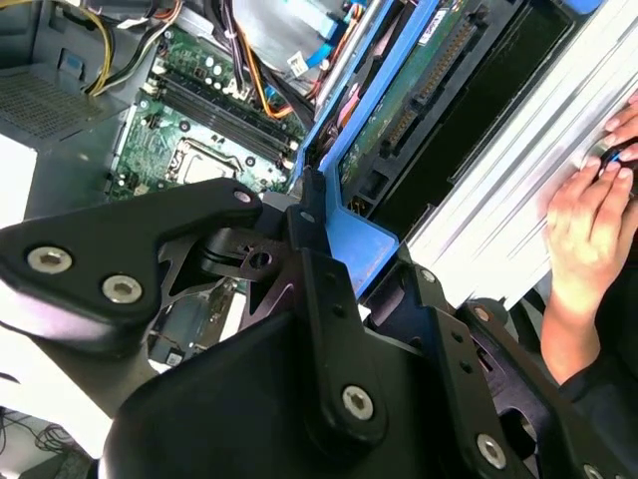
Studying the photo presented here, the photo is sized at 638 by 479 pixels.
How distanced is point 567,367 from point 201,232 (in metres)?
0.669

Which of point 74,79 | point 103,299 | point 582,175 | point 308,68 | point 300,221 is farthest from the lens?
point 582,175

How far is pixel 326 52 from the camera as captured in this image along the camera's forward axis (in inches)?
12.94

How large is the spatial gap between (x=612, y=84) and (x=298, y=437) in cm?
48.4

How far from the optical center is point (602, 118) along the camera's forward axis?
1.339 ft

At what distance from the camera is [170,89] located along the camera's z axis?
380mm

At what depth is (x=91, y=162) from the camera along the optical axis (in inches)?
14.91

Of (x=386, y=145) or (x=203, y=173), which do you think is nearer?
(x=386, y=145)

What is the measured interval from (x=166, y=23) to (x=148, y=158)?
138mm

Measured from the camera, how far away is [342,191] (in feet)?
0.468

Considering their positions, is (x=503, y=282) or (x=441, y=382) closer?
(x=441, y=382)

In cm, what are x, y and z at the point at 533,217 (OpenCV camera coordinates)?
(25.6, -2.4, 46.5)

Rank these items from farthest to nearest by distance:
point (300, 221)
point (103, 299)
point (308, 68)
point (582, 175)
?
point (582, 175)
point (308, 68)
point (300, 221)
point (103, 299)

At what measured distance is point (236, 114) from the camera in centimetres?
38.3

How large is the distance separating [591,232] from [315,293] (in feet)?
1.416

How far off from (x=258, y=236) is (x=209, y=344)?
33.9 centimetres

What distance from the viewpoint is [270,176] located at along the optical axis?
429mm

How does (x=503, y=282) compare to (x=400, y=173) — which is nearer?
(x=400, y=173)

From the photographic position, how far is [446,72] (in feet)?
0.394

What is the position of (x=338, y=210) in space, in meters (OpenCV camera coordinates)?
(0.007, -0.009, 0.126)

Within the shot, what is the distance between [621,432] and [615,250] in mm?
309

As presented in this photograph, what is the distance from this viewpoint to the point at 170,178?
0.429 meters

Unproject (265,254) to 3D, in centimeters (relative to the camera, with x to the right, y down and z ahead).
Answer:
(-1.5, 0.5, 11.3)
